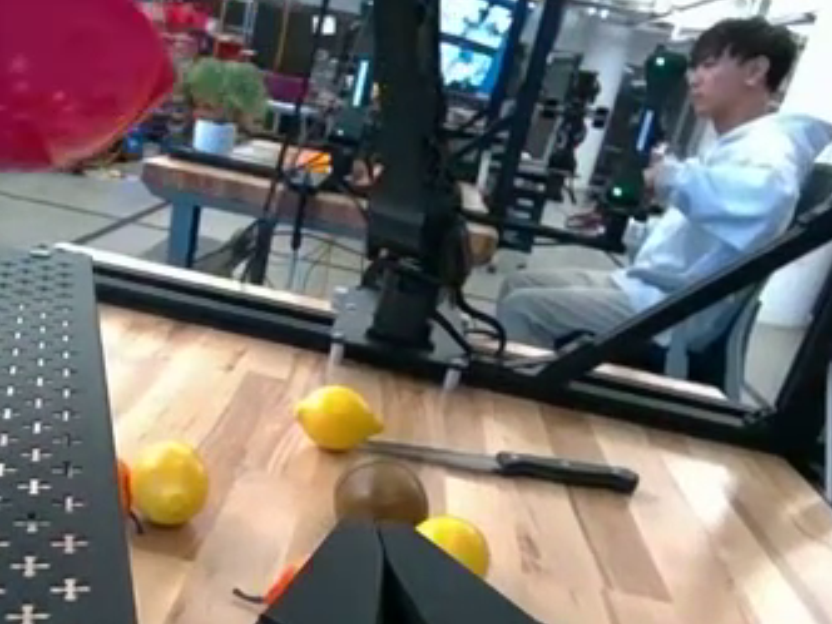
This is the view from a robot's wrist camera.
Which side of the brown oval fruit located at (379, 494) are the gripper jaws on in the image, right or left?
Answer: left
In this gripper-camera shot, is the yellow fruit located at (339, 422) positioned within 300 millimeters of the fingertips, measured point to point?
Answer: no
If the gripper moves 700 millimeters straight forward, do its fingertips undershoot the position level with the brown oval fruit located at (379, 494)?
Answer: no
